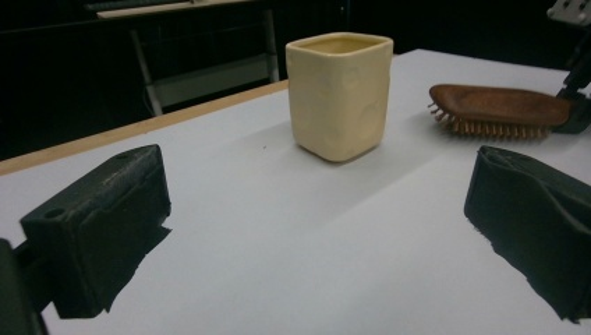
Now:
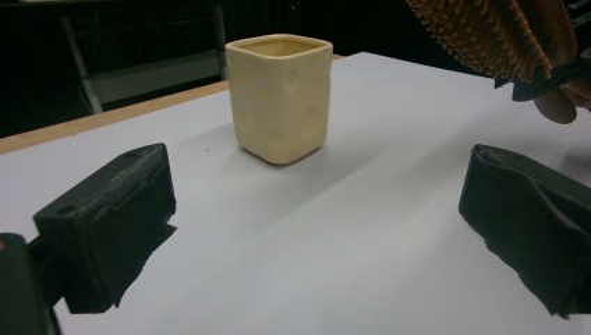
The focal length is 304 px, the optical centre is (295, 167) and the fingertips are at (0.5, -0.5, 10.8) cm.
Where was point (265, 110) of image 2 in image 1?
[324, 108]
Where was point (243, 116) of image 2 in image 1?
[301, 114]
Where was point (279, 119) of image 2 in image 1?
[338, 116]
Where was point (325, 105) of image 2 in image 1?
[383, 102]
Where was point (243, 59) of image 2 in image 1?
[303, 58]
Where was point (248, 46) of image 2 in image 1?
[308, 45]
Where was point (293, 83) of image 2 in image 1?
[352, 80]
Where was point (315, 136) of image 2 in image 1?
[373, 133]
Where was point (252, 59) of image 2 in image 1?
[313, 57]
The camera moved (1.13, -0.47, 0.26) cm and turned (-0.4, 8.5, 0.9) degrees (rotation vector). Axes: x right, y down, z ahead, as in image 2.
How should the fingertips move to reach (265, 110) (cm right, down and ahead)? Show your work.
In image 1: (324, 108)
Lens distortion: small
With the camera's turn undone = (324, 108) rotated by (0.4, -8.5, -0.9) degrees = (278, 106)
Shift in x = 278 - 265 = 13 px
Pixels from centre = 278 - 295 = -17 px
Depth = (focal length × move right - pixels from centre × move ahead) / shift = (304 × 1.13 - (-17) × 0.26) / 13 = (343.52 - (-4.42)) / 13 = 347.94 / 13 = 26.8 cm
Right of the camera = (x - centre x) × depth / focal length = (265 - 295) × 26.8 / 304 = -2.6 cm
Down from the camera = (y - centre y) × depth / focal length = (110 - 167) × 26.8 / 304 = -5.0 cm
From the fingertips = (right, down, depth) - fingertips = (-2.6, -5.0, 26.8) - (0.5, -0.5, 10.8) = (-3.1, -4.5, 16.0) cm
Between the fingers? no
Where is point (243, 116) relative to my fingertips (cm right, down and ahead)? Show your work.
In image 1: (301, 114)
Lens distortion: small
With the camera's turn undone = (301, 114) rotated by (0.4, -8.5, -0.9) degrees = (255, 112)
Shift in x = 255 - 243 = 12 px
Pixels from centre = 255 - 295 = -40 px
Depth = (focal length × move right - pixels from centre × move ahead) / shift = (304 × 1.13 - (-40) × 0.26) / 12 = (343.52 - (-10.4)) / 12 = 353.92 / 12 = 29.5 cm
Right of the camera = (x - centre x) × depth / focal length = (243 - 295) × 29.5 / 304 = -5.0 cm
Down from the camera = (y - centre y) × depth / focal length = (116 - 167) × 29.5 / 304 = -4.9 cm
From the fingertips = (right, down, depth) - fingertips = (-5.0, -4.9, 29.5) - (0.5, -0.5, 10.8) = (-5.5, -4.4, 18.7) cm
Between the fingers? no
